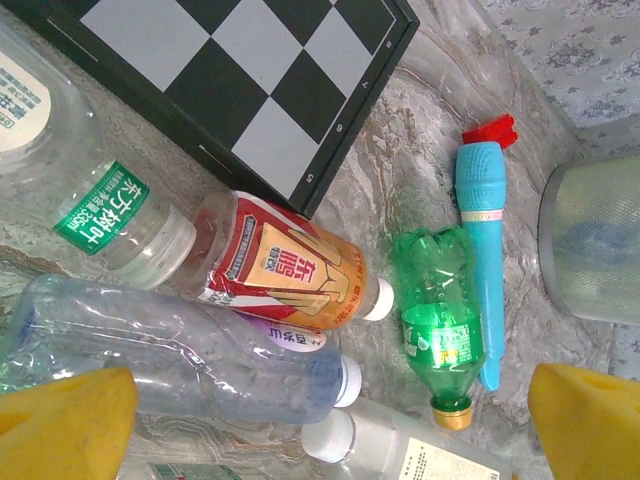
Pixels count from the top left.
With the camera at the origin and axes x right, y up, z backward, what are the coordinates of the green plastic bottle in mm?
(79, -17, -282)

